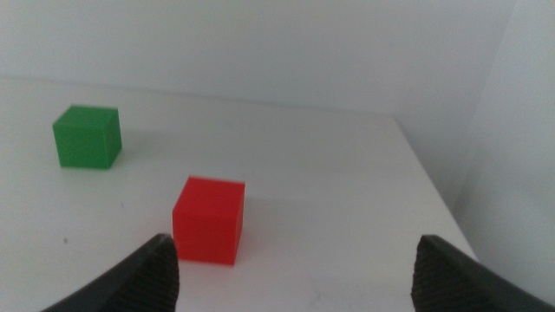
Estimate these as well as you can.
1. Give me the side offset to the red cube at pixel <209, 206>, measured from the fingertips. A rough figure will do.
left 6 centimetres
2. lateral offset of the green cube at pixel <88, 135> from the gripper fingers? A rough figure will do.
left 21 centimetres
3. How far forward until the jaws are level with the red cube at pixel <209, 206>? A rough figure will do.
18 centimetres
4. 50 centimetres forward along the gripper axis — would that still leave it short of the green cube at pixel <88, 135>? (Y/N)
N
